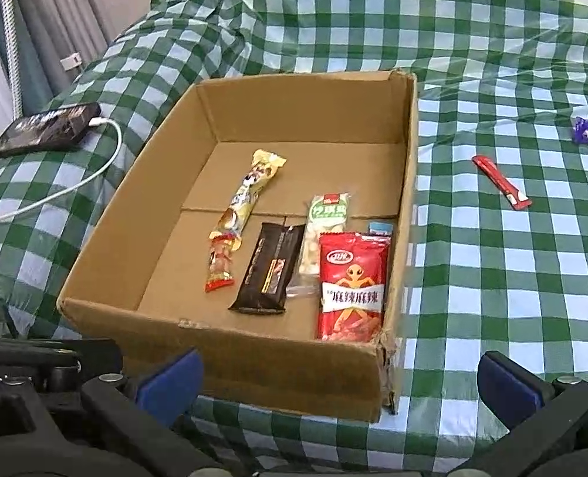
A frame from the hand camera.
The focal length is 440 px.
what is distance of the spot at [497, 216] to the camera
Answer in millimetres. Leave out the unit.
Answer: 453
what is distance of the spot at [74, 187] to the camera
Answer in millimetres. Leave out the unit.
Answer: 428
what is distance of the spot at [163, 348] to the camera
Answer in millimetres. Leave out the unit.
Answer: 333
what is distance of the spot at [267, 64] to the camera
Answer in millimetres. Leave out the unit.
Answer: 725
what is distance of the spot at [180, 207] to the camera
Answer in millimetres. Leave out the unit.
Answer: 518
